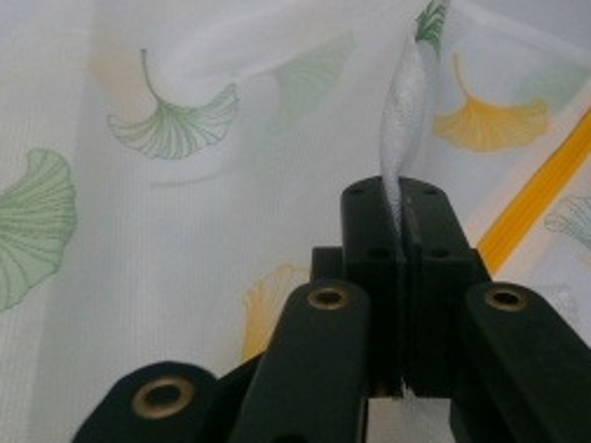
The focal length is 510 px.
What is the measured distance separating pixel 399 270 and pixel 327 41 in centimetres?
17.0

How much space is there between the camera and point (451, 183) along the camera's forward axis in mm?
183

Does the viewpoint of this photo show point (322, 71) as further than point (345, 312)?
Yes

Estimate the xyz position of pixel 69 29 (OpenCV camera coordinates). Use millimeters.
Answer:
(-104, -89, 252)

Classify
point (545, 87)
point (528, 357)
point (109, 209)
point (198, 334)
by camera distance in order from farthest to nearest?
point (545, 87)
point (109, 209)
point (198, 334)
point (528, 357)

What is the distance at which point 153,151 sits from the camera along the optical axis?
201 millimetres

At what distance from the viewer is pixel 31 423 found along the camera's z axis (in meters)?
0.141

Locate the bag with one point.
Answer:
(409, 106)

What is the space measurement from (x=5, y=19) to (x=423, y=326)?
261 mm

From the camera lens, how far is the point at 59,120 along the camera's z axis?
214 mm

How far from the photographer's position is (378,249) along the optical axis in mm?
90

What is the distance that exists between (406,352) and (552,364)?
30mm

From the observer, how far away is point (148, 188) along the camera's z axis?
18.9 cm

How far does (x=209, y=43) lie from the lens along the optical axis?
241 mm

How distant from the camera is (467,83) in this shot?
8.55 inches

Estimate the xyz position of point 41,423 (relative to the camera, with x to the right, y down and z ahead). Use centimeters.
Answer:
(-6.7, 5.3, 14.1)

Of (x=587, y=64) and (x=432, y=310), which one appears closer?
(x=432, y=310)

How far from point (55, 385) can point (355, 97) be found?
14.6 centimetres
